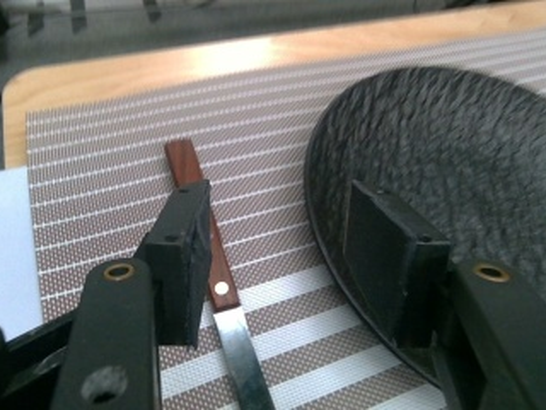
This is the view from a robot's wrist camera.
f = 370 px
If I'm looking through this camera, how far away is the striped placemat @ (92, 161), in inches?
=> About 8 in.
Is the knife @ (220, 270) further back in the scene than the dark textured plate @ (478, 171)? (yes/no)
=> No
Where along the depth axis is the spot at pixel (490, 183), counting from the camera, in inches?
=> It's 9 in away.
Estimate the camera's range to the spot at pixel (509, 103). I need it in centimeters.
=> It's 25 cm away.
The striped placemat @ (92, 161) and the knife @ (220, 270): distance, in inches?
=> About 4 in, straight-line.
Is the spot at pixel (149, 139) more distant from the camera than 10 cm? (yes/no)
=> Yes
